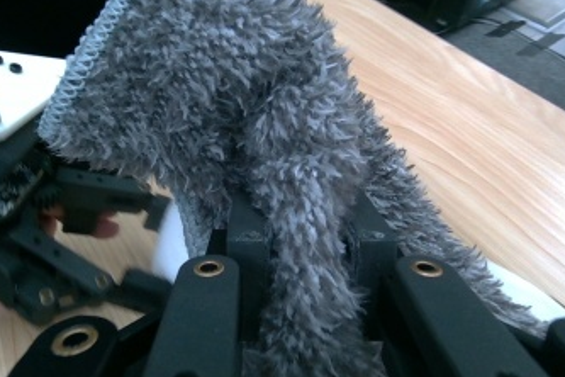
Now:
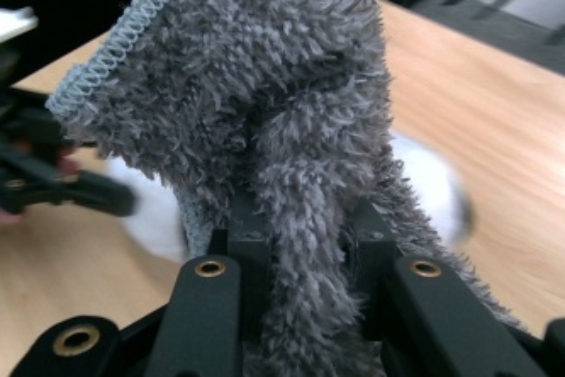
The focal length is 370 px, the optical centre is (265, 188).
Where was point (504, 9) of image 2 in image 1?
[552, 47]
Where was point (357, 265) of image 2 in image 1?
on the gripper
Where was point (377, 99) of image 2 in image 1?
moved
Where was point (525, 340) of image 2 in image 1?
on the gripper
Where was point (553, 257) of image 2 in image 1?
out of view
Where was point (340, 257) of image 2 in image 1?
moved
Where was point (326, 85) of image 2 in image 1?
moved
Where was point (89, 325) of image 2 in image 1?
on the gripper
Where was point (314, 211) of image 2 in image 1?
moved
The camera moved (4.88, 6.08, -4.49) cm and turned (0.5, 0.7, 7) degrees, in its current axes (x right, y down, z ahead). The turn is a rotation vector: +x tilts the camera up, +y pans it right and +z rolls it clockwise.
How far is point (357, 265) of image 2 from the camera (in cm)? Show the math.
In image 1: it moves with the camera, so can't triangulate
Depth ≈ 7.5 cm
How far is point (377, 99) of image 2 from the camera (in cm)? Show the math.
In image 1: it moved, so can't triangulate
Depth ≈ 8.5 cm
